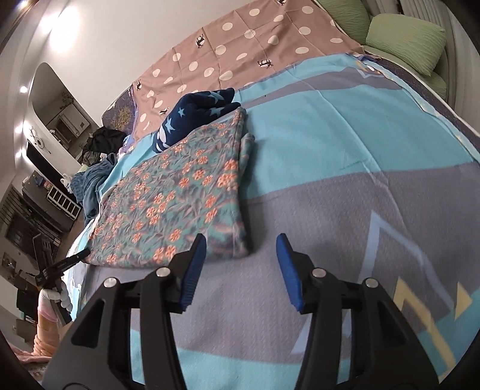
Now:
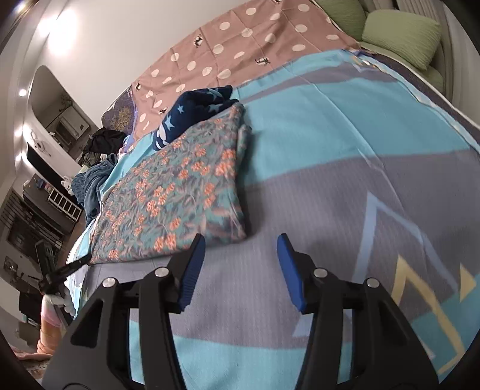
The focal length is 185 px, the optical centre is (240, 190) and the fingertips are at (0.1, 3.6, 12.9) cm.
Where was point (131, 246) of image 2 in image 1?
[130, 253]
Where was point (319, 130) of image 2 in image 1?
[323, 141]
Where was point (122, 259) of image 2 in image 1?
[120, 265]
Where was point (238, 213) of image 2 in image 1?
[240, 230]
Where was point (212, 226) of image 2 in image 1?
[214, 242]
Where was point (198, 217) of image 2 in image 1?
[199, 231]
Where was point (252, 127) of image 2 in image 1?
[255, 136]
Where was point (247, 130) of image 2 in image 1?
[250, 140]
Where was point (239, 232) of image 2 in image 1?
[241, 249]
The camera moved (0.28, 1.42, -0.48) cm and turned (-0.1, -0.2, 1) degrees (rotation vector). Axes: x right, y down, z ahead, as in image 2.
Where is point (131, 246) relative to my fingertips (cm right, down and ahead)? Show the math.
In image 1: (130, 253)
Lens distortion: too large to triangulate
Estimated depth ≈ 23.2 cm
Right of the camera ≈ -16.2 cm
Down from the camera ≈ 8.4 cm
Offset = (right, down, depth) − fingertips = (-16.2, 8.4, 23.2) − (0.1, 3.6, 12.9) = (-16.3, 4.8, 10.3) cm
If I closed now, would that point be between the fingertips? no
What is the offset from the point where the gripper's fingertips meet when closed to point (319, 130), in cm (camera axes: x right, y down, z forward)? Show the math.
In image 1: (323, 141)
Lens distortion: too large to triangulate
Estimated depth ≈ 21.8 cm
Right of the camera ≈ 10.3 cm
Down from the camera ≈ -7.9 cm
Offset = (right, down, depth) − fingertips = (10.3, -7.9, 21.8) − (0.1, 3.6, 12.9) = (10.2, -11.5, 8.9) cm
If I closed now, would that point be between the fingertips? no
